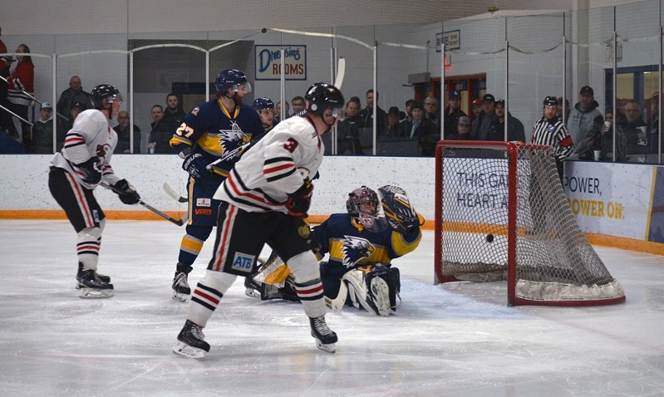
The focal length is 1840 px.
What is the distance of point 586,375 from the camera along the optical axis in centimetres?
662

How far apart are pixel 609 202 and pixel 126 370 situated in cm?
857

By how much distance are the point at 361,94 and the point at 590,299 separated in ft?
29.9

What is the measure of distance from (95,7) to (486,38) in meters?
7.92

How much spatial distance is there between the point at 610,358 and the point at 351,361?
102 cm

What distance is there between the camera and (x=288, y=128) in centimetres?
691

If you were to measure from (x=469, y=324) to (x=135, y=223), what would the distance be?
9.92 meters

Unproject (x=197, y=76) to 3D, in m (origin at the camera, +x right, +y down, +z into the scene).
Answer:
(-1.40, -1.27, 19.20)

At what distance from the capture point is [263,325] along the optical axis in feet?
27.8

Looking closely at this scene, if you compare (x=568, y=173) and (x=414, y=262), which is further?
(x=568, y=173)

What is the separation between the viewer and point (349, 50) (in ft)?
60.5

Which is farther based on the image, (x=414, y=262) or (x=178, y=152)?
(x=414, y=262)

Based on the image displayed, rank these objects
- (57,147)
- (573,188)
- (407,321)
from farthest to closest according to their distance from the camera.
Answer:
1. (57,147)
2. (573,188)
3. (407,321)

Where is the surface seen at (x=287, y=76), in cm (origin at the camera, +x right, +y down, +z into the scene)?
(-45, -124, 1881)

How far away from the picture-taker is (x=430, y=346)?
760 centimetres

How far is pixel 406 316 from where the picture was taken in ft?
29.4

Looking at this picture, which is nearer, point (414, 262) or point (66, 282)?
point (66, 282)

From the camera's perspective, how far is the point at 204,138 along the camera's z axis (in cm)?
977

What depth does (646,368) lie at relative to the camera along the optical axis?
6848 mm

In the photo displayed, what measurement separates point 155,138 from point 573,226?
9.82 m

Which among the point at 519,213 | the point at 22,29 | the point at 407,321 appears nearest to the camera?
the point at 407,321

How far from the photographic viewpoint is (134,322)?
8.62 metres

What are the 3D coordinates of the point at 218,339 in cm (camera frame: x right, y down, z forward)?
(-48, 60, 786)
